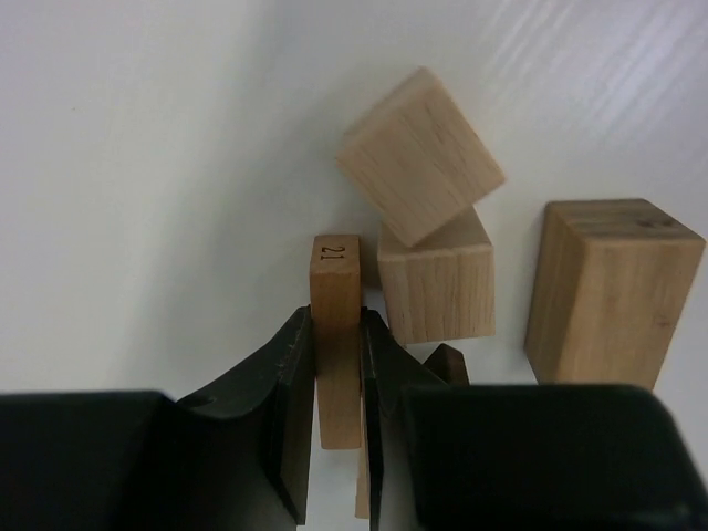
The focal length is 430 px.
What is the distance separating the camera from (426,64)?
115 millimetres

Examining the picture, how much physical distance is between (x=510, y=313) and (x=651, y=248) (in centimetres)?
5.3

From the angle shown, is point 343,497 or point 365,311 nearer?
point 365,311

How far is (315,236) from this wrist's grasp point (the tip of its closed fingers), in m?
0.030

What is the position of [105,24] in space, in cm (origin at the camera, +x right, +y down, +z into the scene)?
(-6.7, -6.4, 11.3)

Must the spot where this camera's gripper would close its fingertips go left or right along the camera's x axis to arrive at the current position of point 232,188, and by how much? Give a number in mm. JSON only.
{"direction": "left", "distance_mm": 32}

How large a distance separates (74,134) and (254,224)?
2.30 inches

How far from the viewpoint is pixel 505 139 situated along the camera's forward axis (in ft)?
0.402

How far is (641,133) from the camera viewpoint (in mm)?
120

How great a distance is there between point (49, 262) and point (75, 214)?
0.96 inches

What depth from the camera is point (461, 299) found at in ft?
0.388

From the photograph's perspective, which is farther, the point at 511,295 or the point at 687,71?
the point at 511,295

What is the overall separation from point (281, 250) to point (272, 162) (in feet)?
0.097

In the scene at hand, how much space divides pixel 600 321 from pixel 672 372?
2.83 inches

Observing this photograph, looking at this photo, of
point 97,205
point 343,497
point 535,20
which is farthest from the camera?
point 343,497

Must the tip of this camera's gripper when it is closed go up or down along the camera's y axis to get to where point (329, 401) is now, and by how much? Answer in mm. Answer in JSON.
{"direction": "down", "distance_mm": 24}

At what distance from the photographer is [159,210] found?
138mm

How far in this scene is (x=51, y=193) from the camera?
0.450 feet

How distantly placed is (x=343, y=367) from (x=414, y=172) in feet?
0.207

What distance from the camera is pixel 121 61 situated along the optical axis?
117 mm

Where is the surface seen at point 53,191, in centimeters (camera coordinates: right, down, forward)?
(-9.7, -2.4, 13.7)

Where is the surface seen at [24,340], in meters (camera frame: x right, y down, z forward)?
(-0.131, 0.029, 0.168)

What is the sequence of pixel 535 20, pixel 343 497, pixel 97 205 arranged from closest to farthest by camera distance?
pixel 535 20 < pixel 97 205 < pixel 343 497

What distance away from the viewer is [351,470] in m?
0.197

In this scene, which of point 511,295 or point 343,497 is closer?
point 511,295

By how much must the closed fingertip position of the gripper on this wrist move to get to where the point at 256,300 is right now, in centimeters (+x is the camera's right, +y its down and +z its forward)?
(-2.9, -0.6, 0.4)

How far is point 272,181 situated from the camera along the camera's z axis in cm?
13.2
